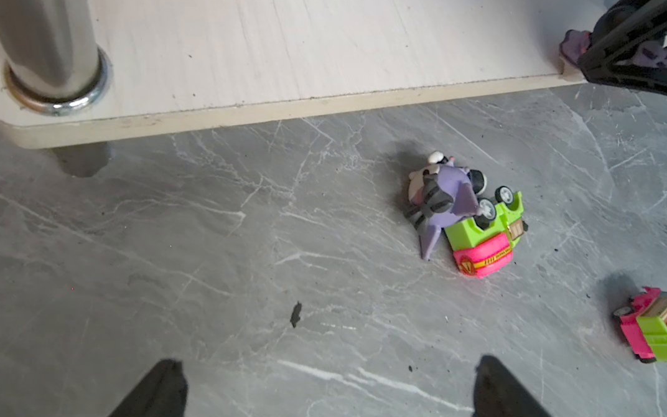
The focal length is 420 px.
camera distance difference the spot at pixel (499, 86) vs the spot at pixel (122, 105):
3.4 inches
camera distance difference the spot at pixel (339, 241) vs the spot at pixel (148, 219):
1.3 inches
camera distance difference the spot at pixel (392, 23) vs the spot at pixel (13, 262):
1.1 inches
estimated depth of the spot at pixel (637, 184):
13.7 inches
